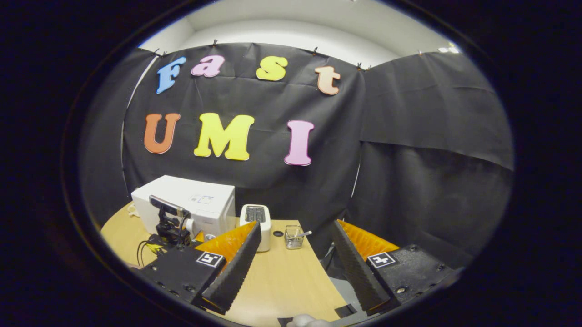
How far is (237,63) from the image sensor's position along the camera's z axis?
714 millimetres

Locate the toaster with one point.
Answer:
[256, 218]

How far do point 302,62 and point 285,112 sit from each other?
0.502 metres

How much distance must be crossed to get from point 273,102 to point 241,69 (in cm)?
38.5

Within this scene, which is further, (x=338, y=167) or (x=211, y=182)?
(x=338, y=167)

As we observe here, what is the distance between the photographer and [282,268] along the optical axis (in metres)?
0.432

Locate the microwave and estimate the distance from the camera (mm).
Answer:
(204, 199), 457 mm

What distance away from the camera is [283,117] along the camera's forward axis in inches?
34.25

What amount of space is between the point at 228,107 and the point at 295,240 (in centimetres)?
92.2

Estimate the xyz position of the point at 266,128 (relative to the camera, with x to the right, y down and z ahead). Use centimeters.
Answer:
(-16.8, -27.1, 86.3)

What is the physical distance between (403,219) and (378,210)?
203 mm

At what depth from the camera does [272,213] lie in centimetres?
93.0

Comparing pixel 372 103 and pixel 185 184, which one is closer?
pixel 185 184

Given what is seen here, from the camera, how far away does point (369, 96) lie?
2.814 feet

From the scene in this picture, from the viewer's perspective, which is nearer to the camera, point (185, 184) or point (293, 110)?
point (185, 184)

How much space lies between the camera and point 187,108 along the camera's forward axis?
2.245ft

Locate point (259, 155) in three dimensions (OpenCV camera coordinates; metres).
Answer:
(-0.208, -0.084, 0.872)

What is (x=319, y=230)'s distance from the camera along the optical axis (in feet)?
3.449

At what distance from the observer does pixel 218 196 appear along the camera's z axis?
50.9cm
